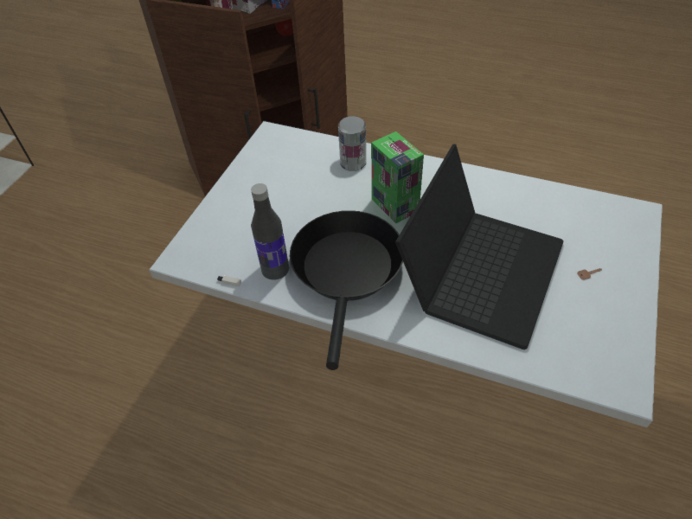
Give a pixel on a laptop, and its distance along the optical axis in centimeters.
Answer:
(475, 261), 121.5 centimeters

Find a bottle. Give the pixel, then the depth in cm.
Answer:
(268,235), 111.7 cm

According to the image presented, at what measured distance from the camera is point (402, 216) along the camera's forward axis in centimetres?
130.9

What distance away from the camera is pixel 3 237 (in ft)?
7.458

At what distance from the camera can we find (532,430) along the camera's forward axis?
1.681 meters

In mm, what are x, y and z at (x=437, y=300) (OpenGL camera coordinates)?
(182, -82, -1153)

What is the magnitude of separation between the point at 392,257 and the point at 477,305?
8.22 inches

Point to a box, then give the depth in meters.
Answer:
[396,176], 1.210 meters

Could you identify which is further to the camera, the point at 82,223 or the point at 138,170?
the point at 138,170

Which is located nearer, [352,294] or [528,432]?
[352,294]

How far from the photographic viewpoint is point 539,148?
250.5cm

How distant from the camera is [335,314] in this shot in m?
1.095

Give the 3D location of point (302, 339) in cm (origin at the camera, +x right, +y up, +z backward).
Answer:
(-14.5, -26.5, -191.3)

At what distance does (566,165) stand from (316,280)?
5.336 feet

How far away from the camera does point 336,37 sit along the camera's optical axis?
206.9cm

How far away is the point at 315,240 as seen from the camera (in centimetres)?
127.5

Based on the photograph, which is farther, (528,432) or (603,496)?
(528,432)

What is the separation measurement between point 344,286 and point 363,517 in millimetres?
722

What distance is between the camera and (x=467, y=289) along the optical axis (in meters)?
1.168

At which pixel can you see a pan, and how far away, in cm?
(345, 262), 123.8 cm

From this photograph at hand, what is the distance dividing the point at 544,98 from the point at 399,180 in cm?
183.9
